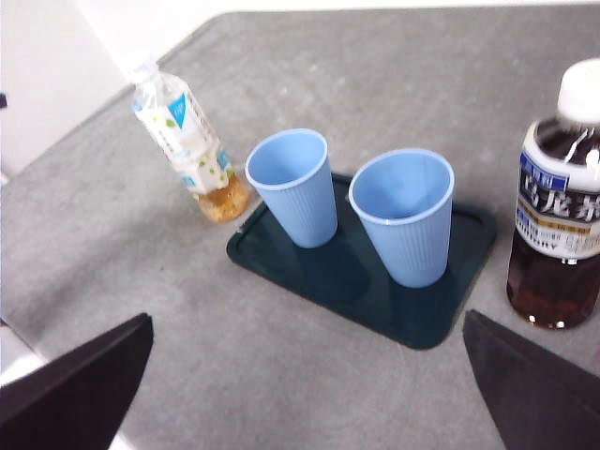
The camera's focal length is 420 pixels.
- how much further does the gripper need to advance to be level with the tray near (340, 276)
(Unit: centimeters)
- roughly 27.8 cm
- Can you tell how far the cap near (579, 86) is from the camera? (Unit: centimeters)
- roughly 20.7 cm
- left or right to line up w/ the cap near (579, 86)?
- right
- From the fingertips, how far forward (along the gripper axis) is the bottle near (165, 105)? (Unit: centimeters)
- roughly 32.9 cm
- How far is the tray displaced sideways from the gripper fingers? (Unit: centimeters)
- right 3.4 cm
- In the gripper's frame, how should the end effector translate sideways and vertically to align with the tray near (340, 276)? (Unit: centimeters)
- right 3.4 cm; down 13.4 cm
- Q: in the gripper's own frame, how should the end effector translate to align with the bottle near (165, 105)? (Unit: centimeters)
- left 14.0 cm; up 2.9 cm
